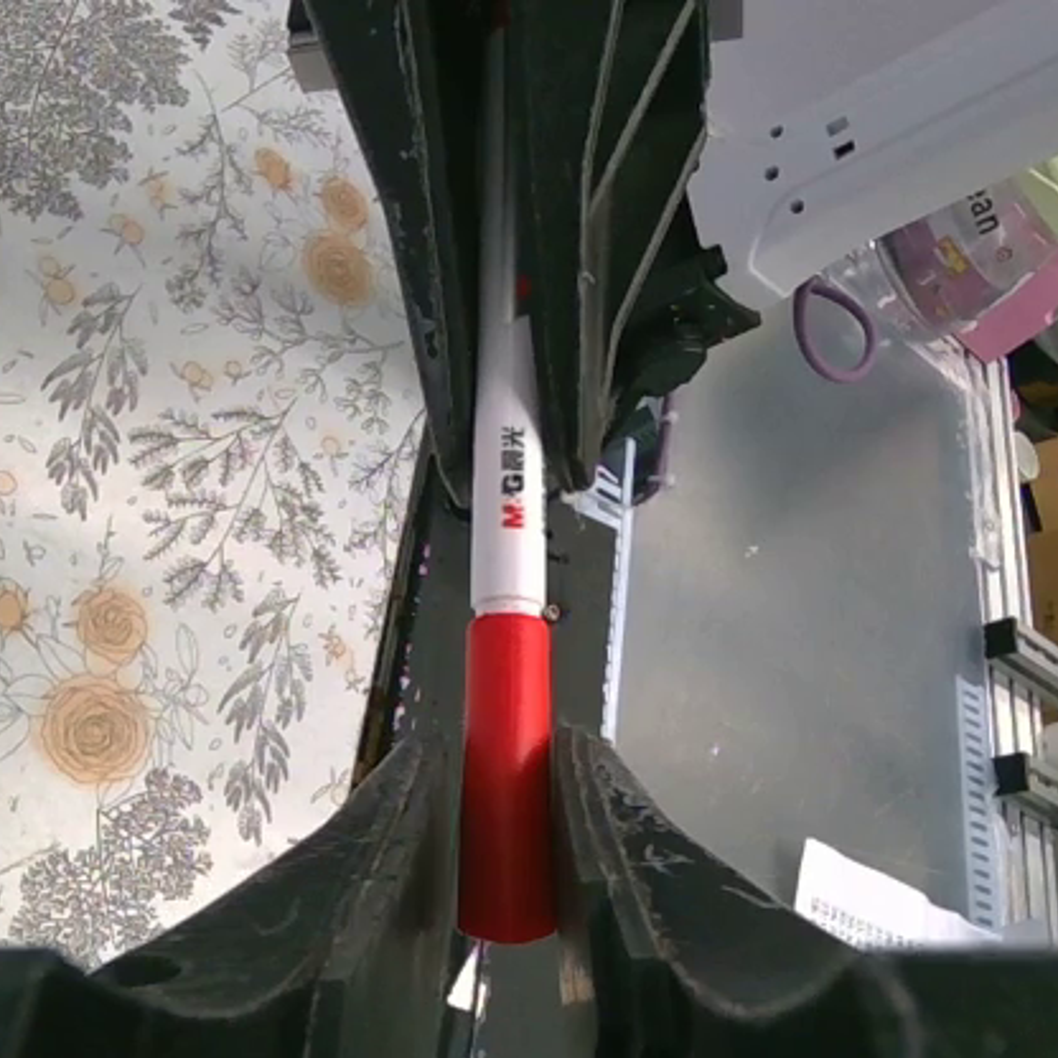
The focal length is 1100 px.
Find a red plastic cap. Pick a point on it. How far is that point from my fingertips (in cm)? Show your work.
Where the fingertips would meet: pixel (500, 760), depth ≈ 14.9 cm
Red plastic cap: pixel (507, 863), depth ≈ 13.2 cm
Ahead = object depth - fingertip depth = 13.2 - 14.9 = -1.7 cm
Right of the fingertips ≈ 0.1 cm
Down from the fingertips ≈ 1.0 cm
Straight-line distance = √(ahead² + right² + down²) = √((-1.7)² + 0.1² + 1.0²) = 2.0 cm
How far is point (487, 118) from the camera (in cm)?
15.6
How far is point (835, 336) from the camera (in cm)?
83.3
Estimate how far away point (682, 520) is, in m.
0.651
